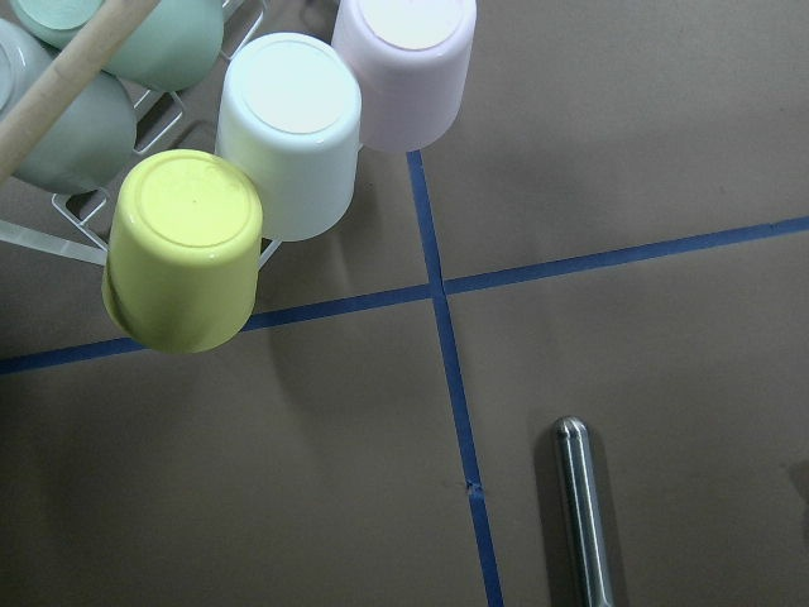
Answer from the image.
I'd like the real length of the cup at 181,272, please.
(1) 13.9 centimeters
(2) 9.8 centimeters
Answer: 2
